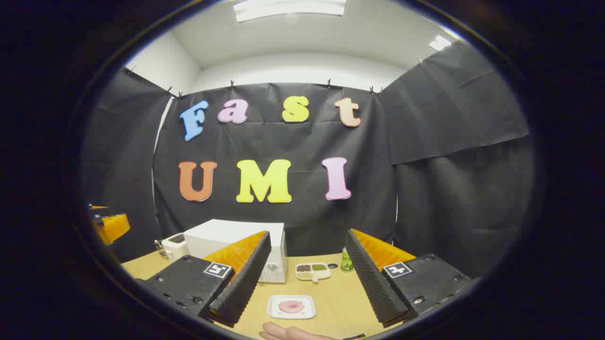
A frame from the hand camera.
the depth at the microwave oven located at <227, 238>?
(1) 28.9 cm
(2) 134.2 cm
(3) 48.3 cm
(4) 80.5 cm
Answer: 3
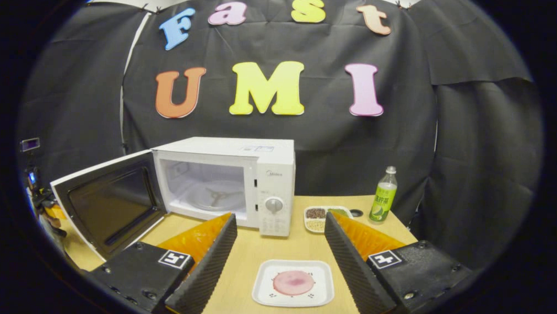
the depth at the divided snack dish located at <321, 217>?
(1) 222.7 cm
(2) 53.2 cm
(3) 108.9 cm
Answer: 2
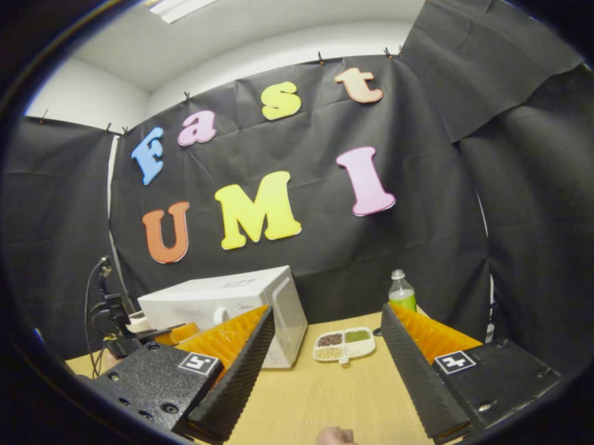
the depth at the microwave located at <235, 306>?
(1) 85.0 cm
(2) 170.2 cm
(3) 42.4 cm
Answer: 3
